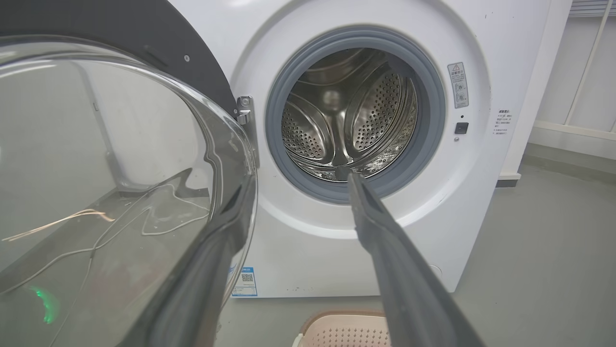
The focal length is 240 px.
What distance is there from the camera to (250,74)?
414 millimetres

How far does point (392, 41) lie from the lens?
0.388 m

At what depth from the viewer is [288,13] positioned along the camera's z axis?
377mm

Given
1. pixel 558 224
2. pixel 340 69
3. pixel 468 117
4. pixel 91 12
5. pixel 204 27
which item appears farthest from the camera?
pixel 558 224

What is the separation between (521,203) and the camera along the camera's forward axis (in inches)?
40.66

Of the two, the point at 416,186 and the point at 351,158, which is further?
the point at 351,158

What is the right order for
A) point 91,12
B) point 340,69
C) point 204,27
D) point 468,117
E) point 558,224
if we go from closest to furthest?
point 91,12
point 204,27
point 468,117
point 340,69
point 558,224

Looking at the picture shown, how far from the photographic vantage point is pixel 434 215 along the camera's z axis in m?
0.511

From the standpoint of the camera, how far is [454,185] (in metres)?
0.487

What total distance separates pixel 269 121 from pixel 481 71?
0.385 metres

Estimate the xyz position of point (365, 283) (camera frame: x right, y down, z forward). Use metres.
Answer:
(0.152, 0.301, 0.603)

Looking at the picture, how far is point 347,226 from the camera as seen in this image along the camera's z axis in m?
0.542

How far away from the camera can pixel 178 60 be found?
26.9cm

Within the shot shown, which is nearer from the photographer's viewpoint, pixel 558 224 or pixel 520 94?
pixel 520 94

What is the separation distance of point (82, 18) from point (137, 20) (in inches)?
1.96

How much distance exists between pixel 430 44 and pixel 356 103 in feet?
1.354

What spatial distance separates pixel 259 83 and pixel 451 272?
63.5 cm

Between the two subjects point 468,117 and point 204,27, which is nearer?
point 204,27

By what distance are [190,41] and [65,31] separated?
0.127 meters

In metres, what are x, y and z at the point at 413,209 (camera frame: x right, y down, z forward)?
(0.237, 0.095, 0.522)

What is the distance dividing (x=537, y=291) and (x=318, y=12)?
93.0 cm

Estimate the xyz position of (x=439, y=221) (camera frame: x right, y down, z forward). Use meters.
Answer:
(0.294, 0.122, 0.518)

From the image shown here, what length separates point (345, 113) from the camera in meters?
0.816
